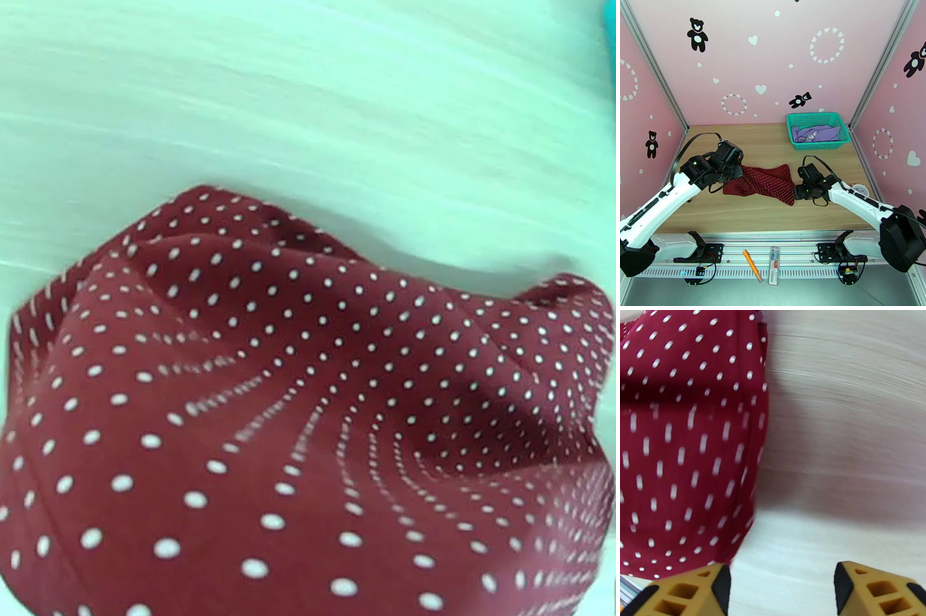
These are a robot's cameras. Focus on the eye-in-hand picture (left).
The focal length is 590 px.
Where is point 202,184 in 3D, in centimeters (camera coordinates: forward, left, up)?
(33.7, 6.1, 7.3)

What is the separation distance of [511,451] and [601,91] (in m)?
0.329

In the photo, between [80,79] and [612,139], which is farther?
[612,139]

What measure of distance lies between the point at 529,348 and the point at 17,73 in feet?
1.191

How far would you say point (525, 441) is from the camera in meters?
0.329

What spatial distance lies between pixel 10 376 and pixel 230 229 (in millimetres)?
145

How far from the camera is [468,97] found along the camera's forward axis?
0.398m

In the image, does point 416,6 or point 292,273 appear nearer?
point 292,273

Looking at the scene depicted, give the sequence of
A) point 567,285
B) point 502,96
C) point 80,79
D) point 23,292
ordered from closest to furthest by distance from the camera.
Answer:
point 23,292, point 80,79, point 567,285, point 502,96

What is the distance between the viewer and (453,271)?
371 millimetres

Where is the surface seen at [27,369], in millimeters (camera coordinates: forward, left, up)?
(278, 145, -30)

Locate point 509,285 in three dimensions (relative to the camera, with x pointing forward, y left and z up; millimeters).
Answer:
(382, -136, 16)

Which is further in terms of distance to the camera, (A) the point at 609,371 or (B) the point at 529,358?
(A) the point at 609,371

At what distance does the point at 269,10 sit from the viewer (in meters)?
0.366

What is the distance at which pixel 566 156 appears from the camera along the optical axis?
1.364 feet

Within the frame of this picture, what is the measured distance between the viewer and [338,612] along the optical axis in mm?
68

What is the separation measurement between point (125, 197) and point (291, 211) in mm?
98

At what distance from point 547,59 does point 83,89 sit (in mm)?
361

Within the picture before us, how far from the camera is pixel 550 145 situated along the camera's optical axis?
1.355 ft

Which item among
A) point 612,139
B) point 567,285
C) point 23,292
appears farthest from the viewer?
point 612,139

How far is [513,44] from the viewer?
42.2 cm

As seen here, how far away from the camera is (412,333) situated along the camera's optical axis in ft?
1.037

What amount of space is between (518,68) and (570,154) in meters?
0.080
